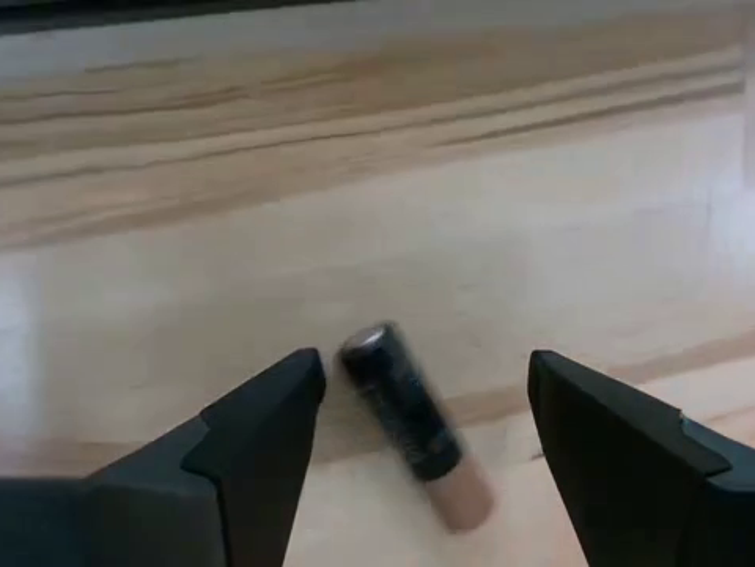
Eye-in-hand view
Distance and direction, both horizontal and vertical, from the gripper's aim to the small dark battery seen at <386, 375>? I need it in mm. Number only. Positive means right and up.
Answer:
-10, 2
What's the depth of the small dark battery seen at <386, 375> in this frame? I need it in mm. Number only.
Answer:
106
